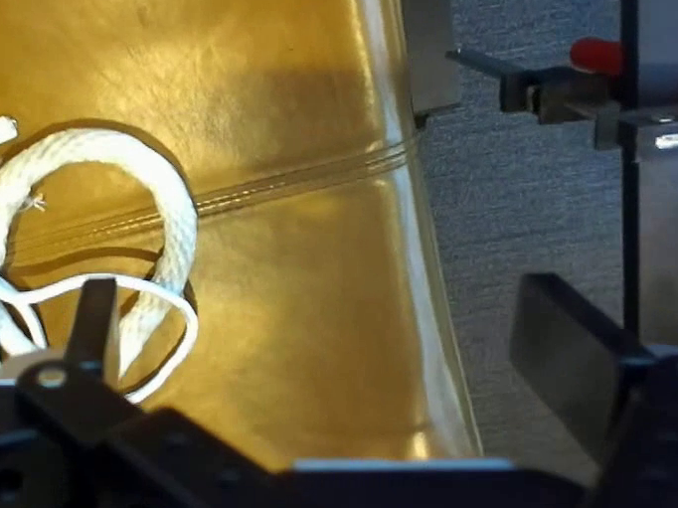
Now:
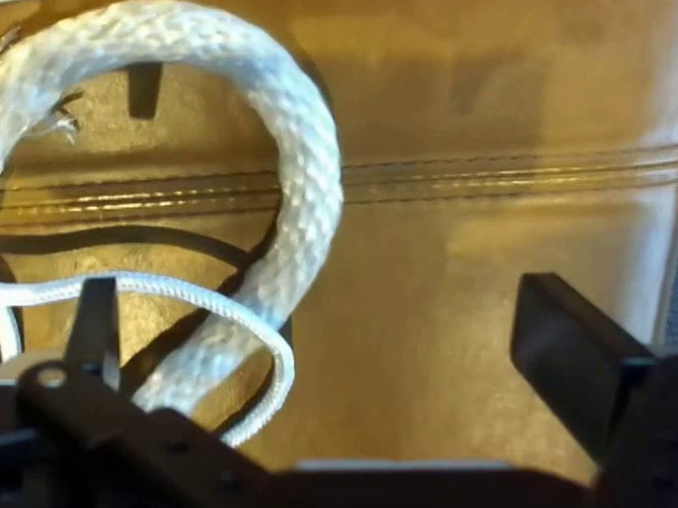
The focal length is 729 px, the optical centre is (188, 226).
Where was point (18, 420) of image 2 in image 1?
on the gripper
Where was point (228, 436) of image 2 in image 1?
[168, 361]
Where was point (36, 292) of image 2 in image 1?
[42, 294]
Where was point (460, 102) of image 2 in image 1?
[251, 148]
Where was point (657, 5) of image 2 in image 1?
[343, 76]
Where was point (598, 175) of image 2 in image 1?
[348, 172]
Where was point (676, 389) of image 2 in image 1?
on the gripper
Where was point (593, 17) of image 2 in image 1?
[309, 89]
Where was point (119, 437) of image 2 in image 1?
on the gripper
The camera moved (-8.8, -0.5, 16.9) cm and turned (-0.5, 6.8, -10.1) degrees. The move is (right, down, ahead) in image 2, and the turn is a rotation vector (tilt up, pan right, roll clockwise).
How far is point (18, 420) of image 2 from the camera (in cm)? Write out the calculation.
In image 1: it moves with the camera, so can't triangulate
Depth by eye ~ 11.1 cm
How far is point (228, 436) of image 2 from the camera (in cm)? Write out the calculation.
In image 1: (168, 361)
Lens distortion: small
Without the rotation = (168, 361) rotated by (0.5, -6.8, 10.1) degrees = (58, 343)
Disparity in x = 58 - 228 = -170 px
Pixels from centre = 58 - 188 = -130 px
Depth = (focal length * move right - pixels from centre * move ahead) / disparity = (729 * (-8.8) - (-130) * 16.9) / (-170) = (-6415.2 - (-2197)) / (-170) = -4218.2 / (-170) = 24.8 cm
